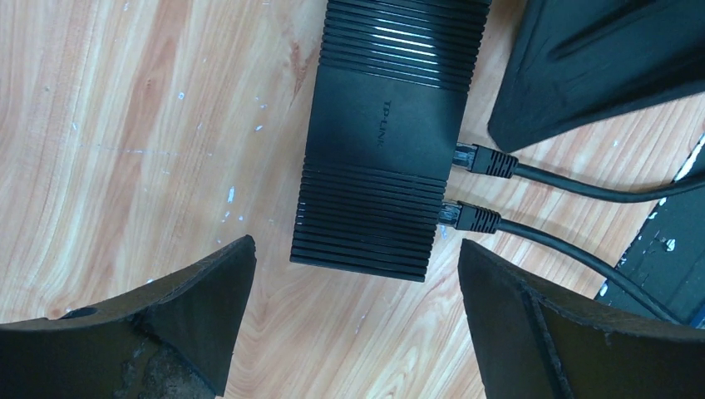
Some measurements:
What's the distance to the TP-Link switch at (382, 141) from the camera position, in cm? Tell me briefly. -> 15.6 centimetres, roughly.
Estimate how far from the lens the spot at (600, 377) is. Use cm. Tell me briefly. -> 6.3 centimetres, roughly.
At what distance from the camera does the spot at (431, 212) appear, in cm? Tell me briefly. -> 16.3 centimetres.
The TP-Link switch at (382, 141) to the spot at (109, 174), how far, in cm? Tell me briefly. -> I'd say 14.2 centimetres.
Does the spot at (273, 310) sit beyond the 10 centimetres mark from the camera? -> yes
